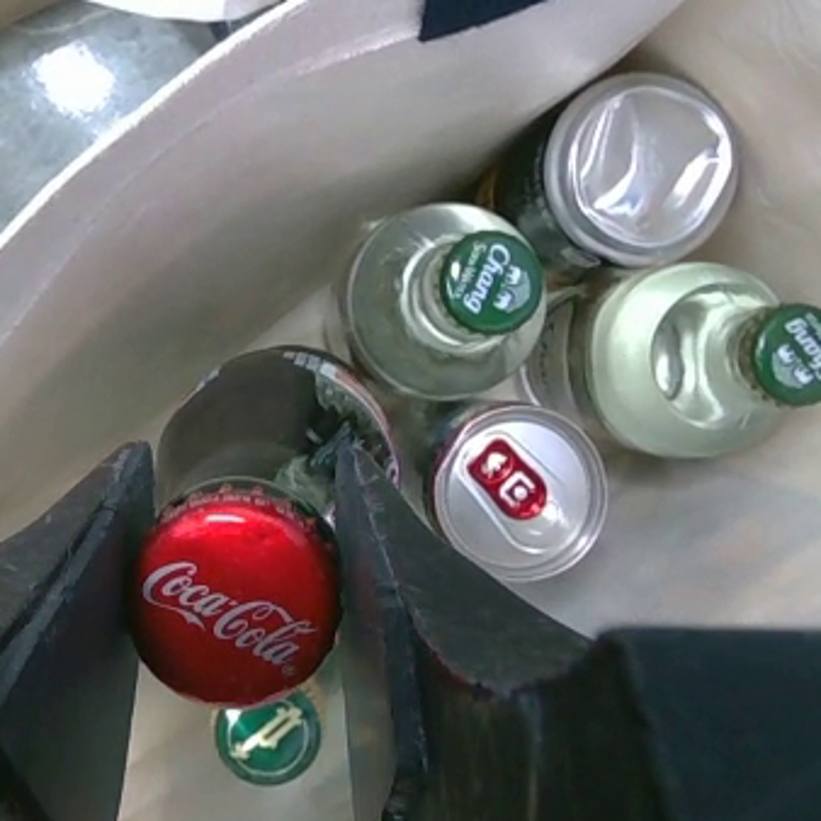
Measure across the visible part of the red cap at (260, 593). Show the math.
True size ≈ 1.9 cm
Endpoints: (132, 593), (338, 593)
Size in pixels = 338 - 132 = 206 px
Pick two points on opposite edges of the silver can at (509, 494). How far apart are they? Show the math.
True size ≈ 5.3 cm
Endpoints: (428, 494), (606, 494)
Size in pixels = 606 - 428 = 178 px
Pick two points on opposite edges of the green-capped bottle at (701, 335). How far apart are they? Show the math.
True size ≈ 6.4 cm
Endpoints: (647, 453), (733, 268)
Size in pixels = sqrt((733 - 647)^2 + (453 - 268)^2) = 204 px
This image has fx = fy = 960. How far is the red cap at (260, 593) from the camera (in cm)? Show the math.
Depth = focal length * true size / size in pixels = 960 * 1.9 / 206 = 8.9 cm
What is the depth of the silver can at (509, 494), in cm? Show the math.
Depth = focal length * true size / size in pixels = 960 * 5.3 / 178 = 28.6 cm
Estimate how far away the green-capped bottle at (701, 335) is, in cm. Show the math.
Depth = focal length * true size / size in pixels = 960 * 6.4 / 204 = 30.1 cm
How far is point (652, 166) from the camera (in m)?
0.265
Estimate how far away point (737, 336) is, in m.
0.258
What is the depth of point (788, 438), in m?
0.300
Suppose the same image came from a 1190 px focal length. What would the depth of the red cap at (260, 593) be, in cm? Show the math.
Depth = focal length * true size / size in pixels = 1190 * 1.9 / 206 = 11.0 cm
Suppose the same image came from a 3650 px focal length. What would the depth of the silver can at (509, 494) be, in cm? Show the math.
Depth = focal length * true size / size in pixels = 3650 * 5.3 / 178 = 108.7 cm
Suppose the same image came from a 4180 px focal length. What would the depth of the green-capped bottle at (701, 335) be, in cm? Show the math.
Depth = focal length * true size / size in pixels = 4180 * 6.4 / 204 = 131.1 cm
